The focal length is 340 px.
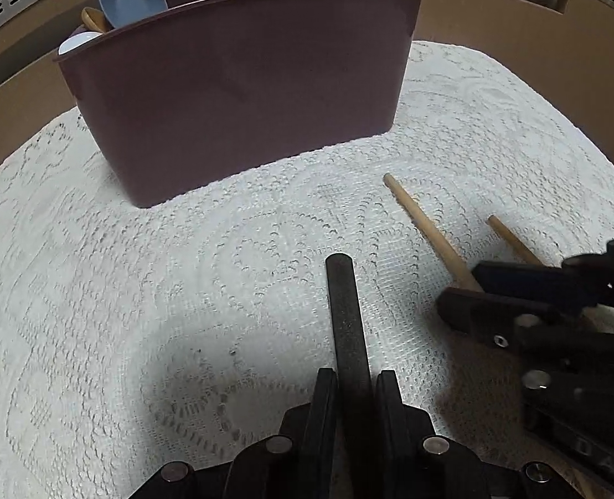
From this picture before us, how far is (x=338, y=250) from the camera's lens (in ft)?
0.513

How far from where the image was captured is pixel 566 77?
369 mm

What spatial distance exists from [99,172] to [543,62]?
53.6 centimetres

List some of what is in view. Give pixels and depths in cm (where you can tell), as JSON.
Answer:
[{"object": "white lace tablecloth", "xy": [75, 334]}, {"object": "black spoon", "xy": [346, 313], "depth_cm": 13.4}, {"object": "purple caddy", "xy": [247, 80], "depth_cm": 14.8}]

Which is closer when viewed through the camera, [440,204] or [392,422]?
[392,422]

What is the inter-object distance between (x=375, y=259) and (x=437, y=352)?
50 millimetres

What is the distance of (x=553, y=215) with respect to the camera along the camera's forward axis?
16.7 centimetres

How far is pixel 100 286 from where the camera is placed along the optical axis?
0.497ft

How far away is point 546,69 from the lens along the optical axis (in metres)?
0.355

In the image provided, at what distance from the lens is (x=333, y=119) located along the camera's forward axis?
0.618ft

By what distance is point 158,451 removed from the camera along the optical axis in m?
0.107

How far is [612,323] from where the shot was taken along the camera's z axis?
12.3cm

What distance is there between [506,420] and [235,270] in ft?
0.439

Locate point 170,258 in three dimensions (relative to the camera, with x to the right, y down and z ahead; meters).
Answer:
(-0.068, 0.003, 0.158)

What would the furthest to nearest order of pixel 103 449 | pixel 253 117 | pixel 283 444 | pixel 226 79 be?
pixel 253 117 → pixel 226 79 → pixel 103 449 → pixel 283 444

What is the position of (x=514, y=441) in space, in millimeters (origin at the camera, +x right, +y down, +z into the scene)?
(80, 74, 99)

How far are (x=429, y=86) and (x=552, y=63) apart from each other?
300mm

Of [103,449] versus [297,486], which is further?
[103,449]
